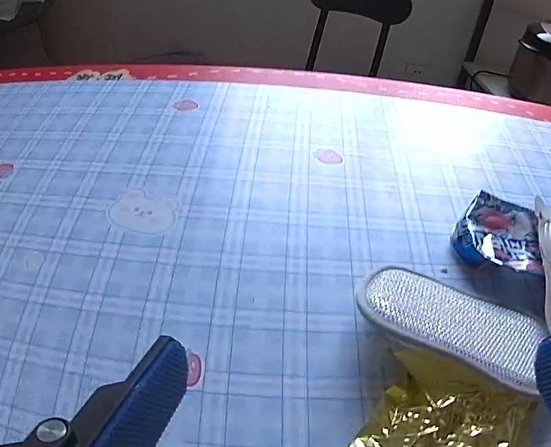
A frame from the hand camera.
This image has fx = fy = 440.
* **farther from lens, pixel (246, 186) or pixel (174, 254):** Pixel (246, 186).
* **estimated depth of pixel (128, 22):** 1.18 m.
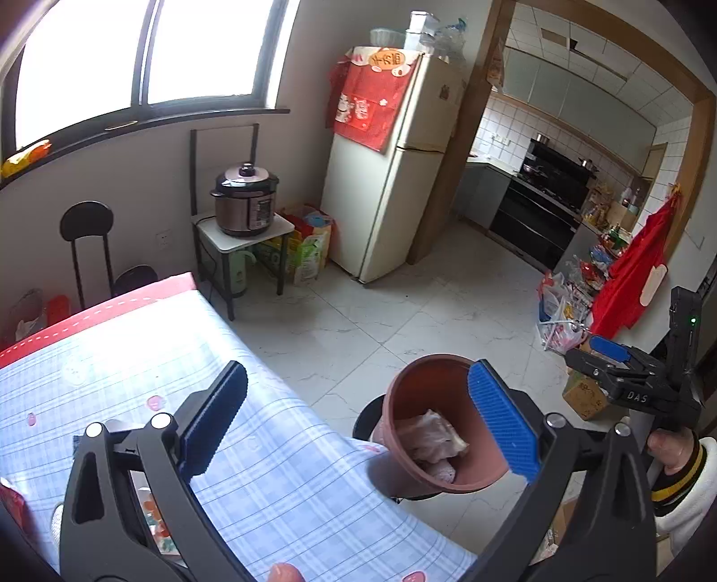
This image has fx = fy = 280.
* **farther from lens, pixel (380, 265) or pixel (541, 302):** Pixel (541, 302).
* **estimated depth of pixel (276, 438):** 0.27 m.
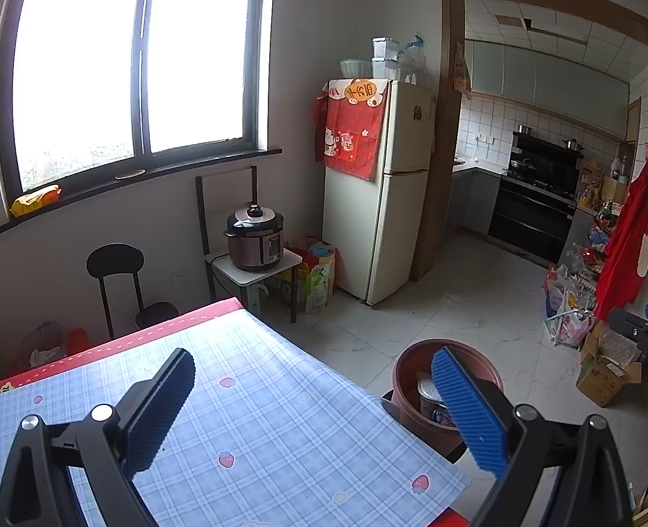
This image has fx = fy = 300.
* **farther from lens, pixel (512, 427) or pixel (535, 147):** Pixel (535, 147).
* **estimated depth of pixel (266, 67):** 1.38 m.
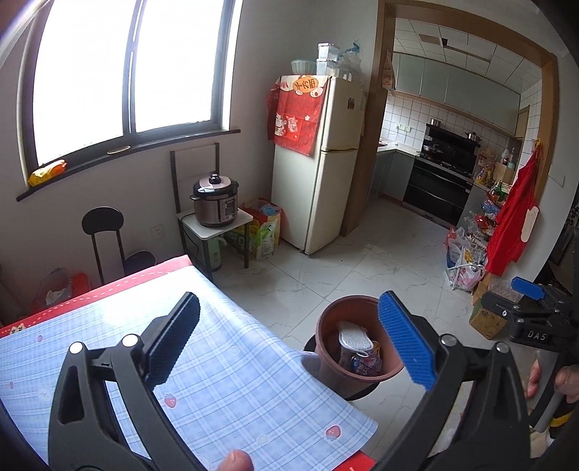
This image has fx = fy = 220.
* **farther from lens, pixel (160, 246) or pixel (386, 171):** Pixel (386, 171).
* **estimated depth of pixel (457, 129):** 2.39 m.
